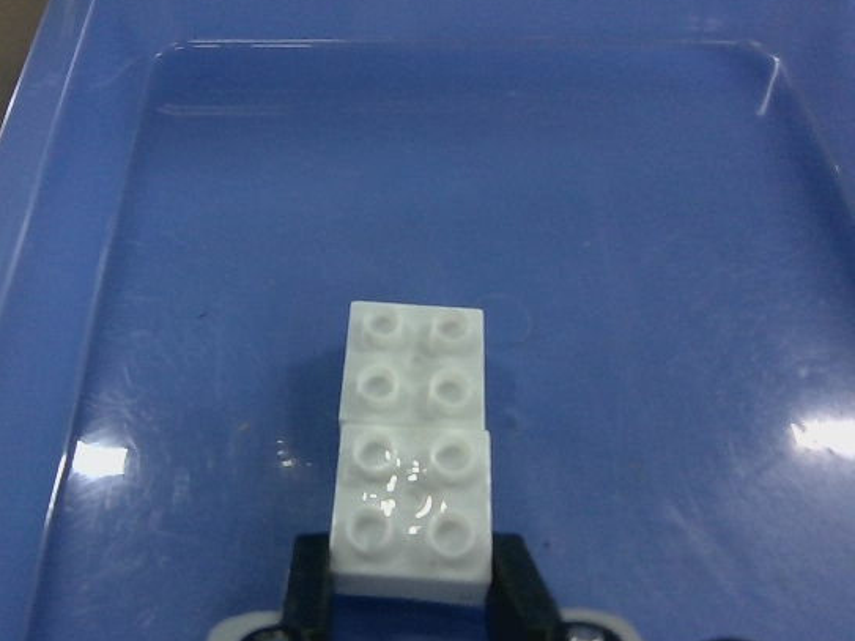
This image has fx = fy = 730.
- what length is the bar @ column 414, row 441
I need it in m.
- 0.065 m.
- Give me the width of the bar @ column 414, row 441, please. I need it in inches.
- 1.2 in.
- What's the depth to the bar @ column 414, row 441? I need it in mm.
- 153 mm.
